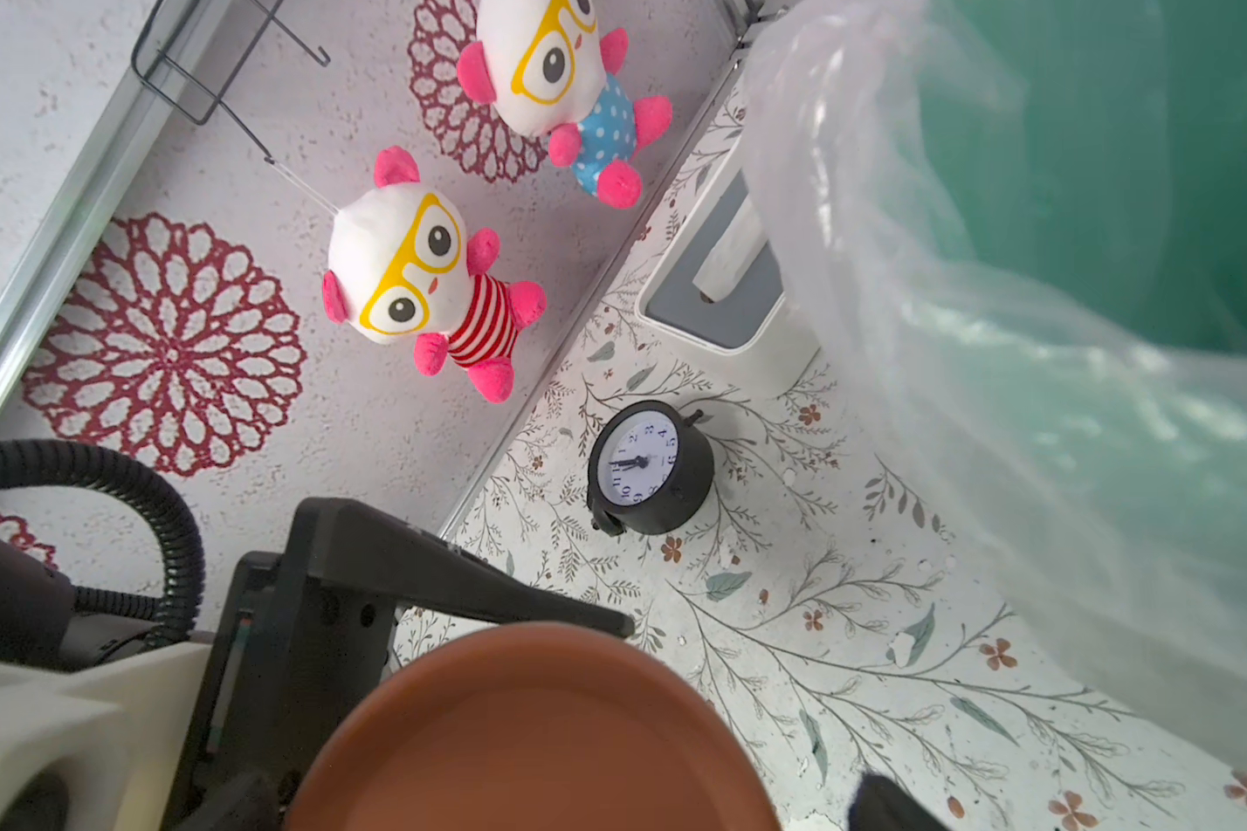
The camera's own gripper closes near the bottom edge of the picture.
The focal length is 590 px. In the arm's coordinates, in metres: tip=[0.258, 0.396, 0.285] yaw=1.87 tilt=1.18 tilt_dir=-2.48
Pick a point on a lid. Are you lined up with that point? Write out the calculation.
Lid: at (530, 827)
Going straight down, the gripper lands at: (568, 812)
Gap right in the image: about 0.004 m
Gap up in the image: about -0.003 m
Image right, in the arm's axes = (cos(yaw), sin(yaw)) = (cos(1.87), sin(1.87)) = (-0.295, 0.956)
Image up, in the arm's axes = (-sin(yaw), cos(yaw)) = (-0.956, -0.295)
Move = gap right * image right + gap up * image up = 0.004 * (-0.295, 0.956) + (-0.003) * (-0.956, -0.295) = (0.002, 0.005) m
Goal = tip + move = (0.258, 0.396) + (0.002, 0.005) = (0.260, 0.401) m
Length of the move = sqrt(0.002^2 + 0.005^2) = 0.005 m
Lined up (within 0.02 m)? 0.005 < 0.02, so yes
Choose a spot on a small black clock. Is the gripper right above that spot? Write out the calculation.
Small black clock: at (650, 470)
Going straight down, the gripper lands at: (568, 812)
Gap right in the image: about -0.112 m (as if seen from straight overhead; perspective puts the point's pixel right of the landing spot)
Gap up in the image: about 0.226 m
Image right, in the arm's axes = (cos(yaw), sin(yaw)) = (cos(1.87), sin(1.87)) = (-0.295, 0.956)
Image up, in the arm's axes = (-sin(yaw), cos(yaw)) = (-0.956, -0.295)
Move = gap right * image right + gap up * image up = -0.112 * (-0.295, 0.956) + 0.226 * (-0.956, -0.295) = (-0.183, -0.174) m
Goal = tip + move = (0.258, 0.396) + (-0.183, -0.174) = (0.075, 0.222) m
Length of the move = sqrt((-0.183)^2 + (-0.174)^2) = 0.253 m
Lined up (within 0.02 m)? 0.253 >= 0.02, so no
